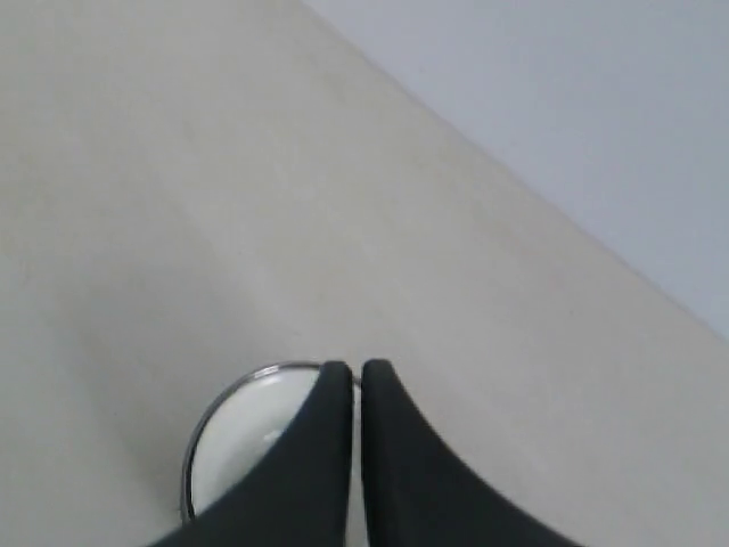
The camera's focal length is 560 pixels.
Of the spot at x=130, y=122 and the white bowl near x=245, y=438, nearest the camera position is the white bowl near x=245, y=438.
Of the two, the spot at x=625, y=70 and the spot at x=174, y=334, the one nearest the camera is the spot at x=174, y=334.
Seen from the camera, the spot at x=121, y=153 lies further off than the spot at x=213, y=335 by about one hundred thirteen millimetres.
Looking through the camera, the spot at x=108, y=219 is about five hundred fifteen millimetres away.
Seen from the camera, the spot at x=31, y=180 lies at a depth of five hundred twenty-three millimetres.
